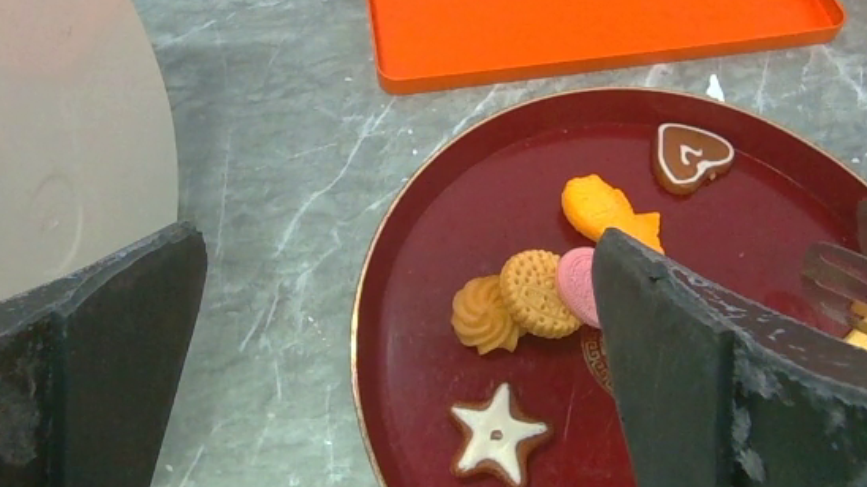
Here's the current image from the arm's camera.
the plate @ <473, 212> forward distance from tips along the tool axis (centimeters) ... 14.3
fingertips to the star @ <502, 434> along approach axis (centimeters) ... 1.9
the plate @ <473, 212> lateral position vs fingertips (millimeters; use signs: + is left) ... -34
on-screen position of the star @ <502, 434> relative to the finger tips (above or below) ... below
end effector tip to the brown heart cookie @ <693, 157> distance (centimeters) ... 30.0
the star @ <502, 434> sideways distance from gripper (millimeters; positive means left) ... -42
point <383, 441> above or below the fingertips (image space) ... below
